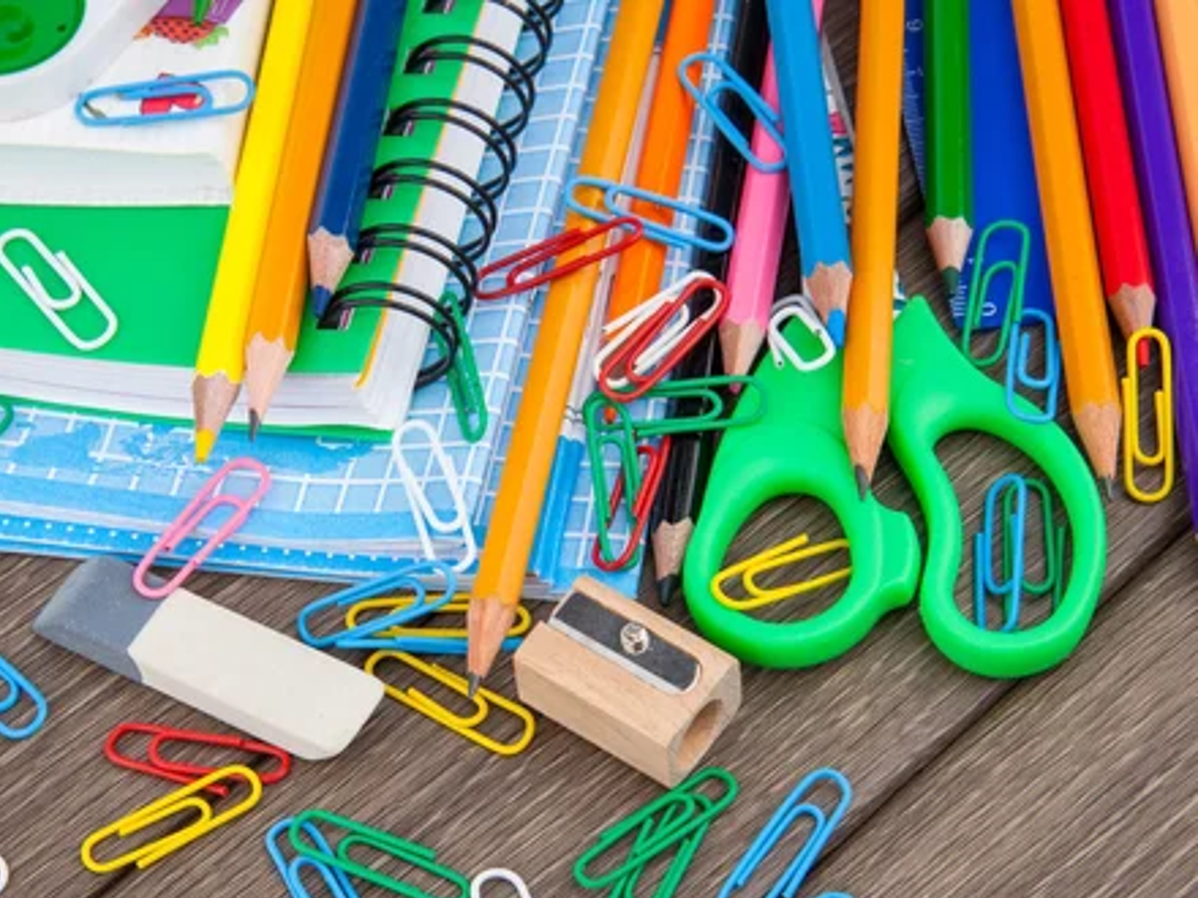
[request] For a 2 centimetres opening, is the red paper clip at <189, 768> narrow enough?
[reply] Yes
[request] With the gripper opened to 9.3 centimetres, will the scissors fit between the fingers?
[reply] Yes
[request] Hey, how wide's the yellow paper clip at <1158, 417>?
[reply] Roughly 0.7 centimetres
